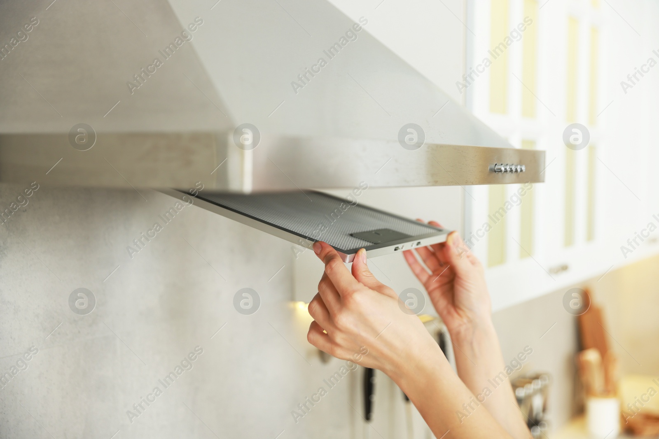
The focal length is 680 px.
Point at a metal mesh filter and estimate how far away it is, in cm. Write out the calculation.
Location: (318, 215)
Edges: (199, 195), (436, 231)
Span in pixels = sqrt((436 - 199)^2 + (231 - 195)^2) = 240 px
True span: about 30.0 cm
Distance = focal length * true span / span in pixels = 680 * 30.0 / 240 = 85.0 cm
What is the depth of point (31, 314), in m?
0.846
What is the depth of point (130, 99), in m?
0.624
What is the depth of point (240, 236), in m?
1.050
